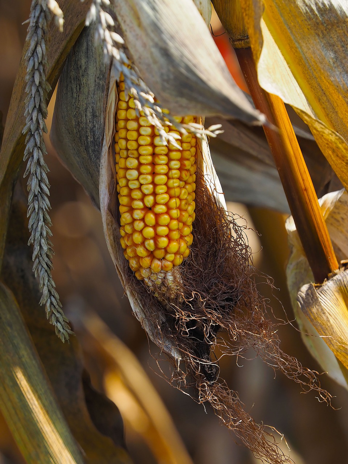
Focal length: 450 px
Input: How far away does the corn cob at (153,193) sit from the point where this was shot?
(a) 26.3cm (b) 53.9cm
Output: a
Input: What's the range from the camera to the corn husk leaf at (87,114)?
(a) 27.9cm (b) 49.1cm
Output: a
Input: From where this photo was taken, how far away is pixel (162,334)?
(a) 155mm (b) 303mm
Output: b
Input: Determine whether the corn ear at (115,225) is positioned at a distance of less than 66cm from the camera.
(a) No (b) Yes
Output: b
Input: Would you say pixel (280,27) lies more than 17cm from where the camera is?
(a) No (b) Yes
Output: b
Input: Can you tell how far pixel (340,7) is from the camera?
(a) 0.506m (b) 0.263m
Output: b
